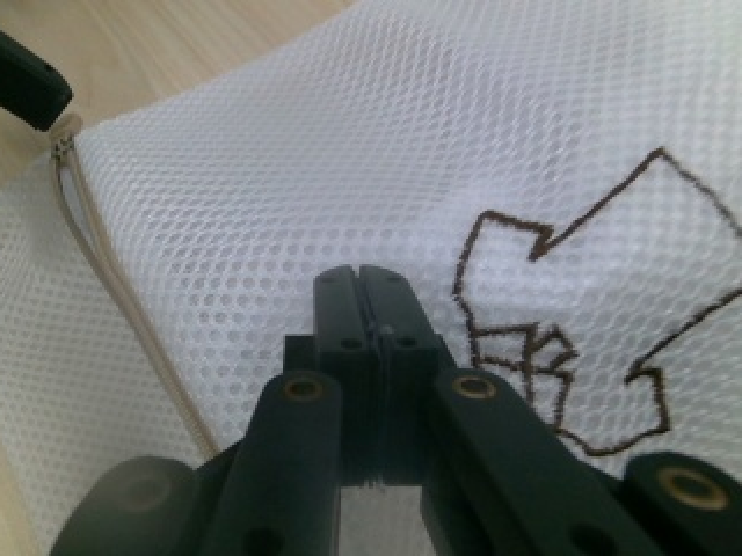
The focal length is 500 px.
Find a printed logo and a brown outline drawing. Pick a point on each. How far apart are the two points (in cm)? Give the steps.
Printed logo: at (580, 295), depth ≈ 12.4 cm
Brown outline drawing: at (546, 242), depth ≈ 13.4 cm
Difference in the image plane ≈ 1.5 cm
Depth difference = 13.4 − 12.4 = 1.0 cm
Straight-line distance = √(difference in the image plane² + depth difference²) = √(1.5² + 1.0²) = 1.8 cm
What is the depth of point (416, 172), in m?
0.161
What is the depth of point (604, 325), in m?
0.124
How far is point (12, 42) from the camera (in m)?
0.174
